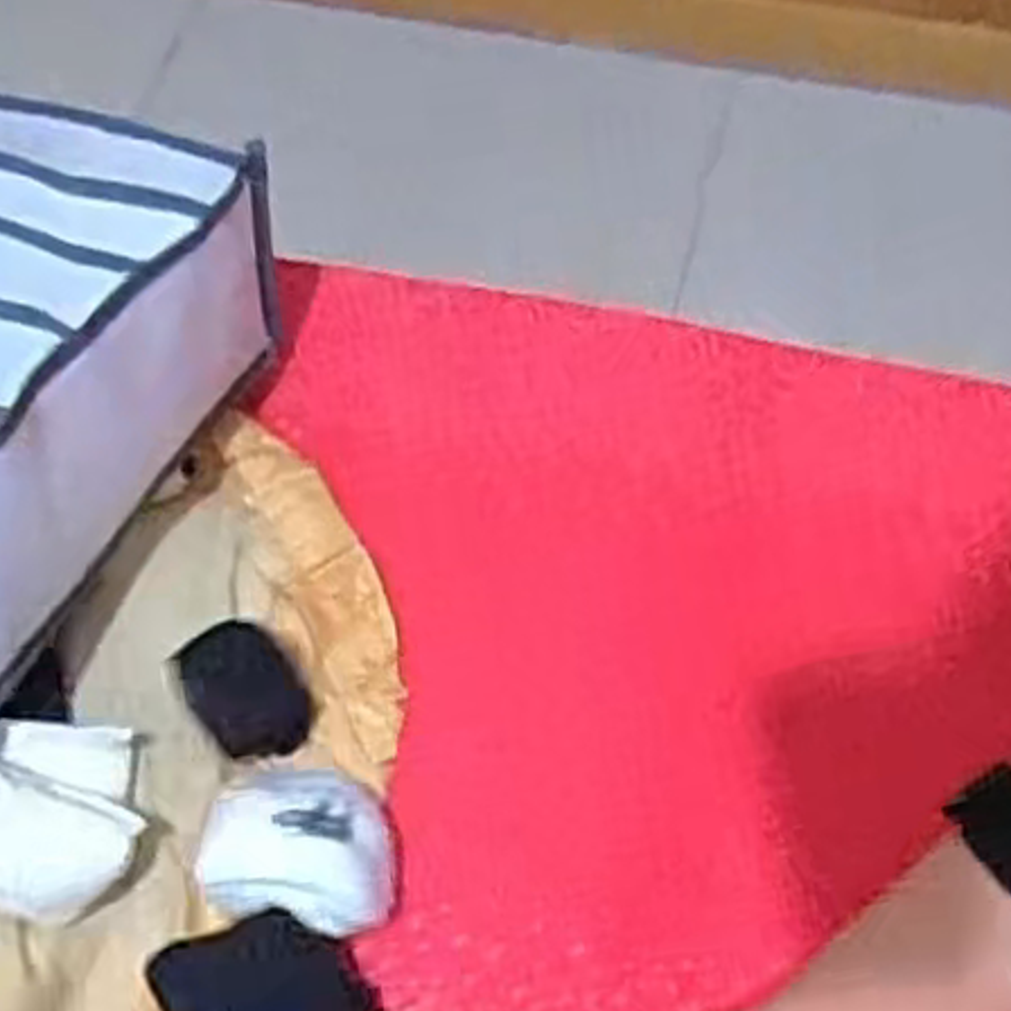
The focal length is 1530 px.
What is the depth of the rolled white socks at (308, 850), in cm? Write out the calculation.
Edge pixels: (193, 867), (398, 867)
Actual size ≈ 9.1 cm
Size in pixels = 398 − 193 = 205 px
Distance from the camera = focal length × actual size ÷ size in pixels = 1530 × 9.1 ÷ 205 = 67.9 cm
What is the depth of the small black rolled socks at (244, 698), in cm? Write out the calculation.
Edge pixels: (207, 628), (291, 755)
Actual size ≈ 7.1 cm
Size in pixels = √((291 − 207)² + (755 − 628)²) = 152 px
Distance from the camera = focal length × actual size ÷ size in pixels = 1530 × 7.1 ÷ 152 = 71.5 cm
